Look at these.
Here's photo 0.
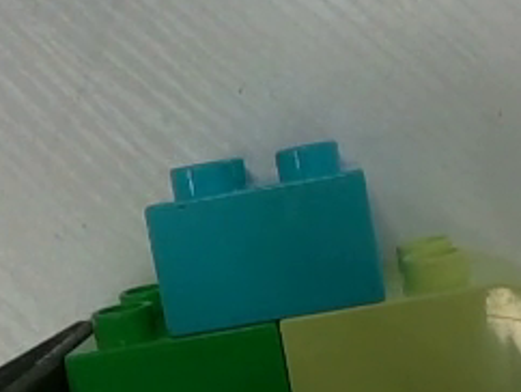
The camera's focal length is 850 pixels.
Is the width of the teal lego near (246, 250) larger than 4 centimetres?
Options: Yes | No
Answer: No
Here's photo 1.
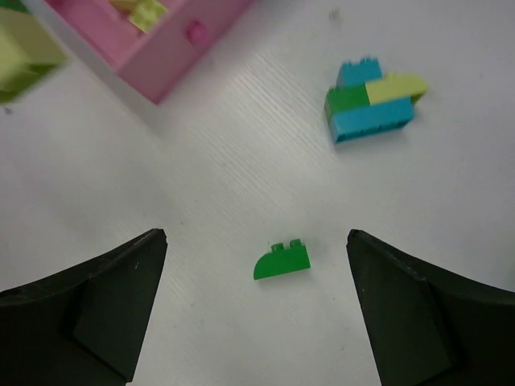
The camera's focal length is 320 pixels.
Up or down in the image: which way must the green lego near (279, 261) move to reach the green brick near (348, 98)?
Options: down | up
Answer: up
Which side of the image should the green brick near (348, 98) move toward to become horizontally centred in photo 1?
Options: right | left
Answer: left
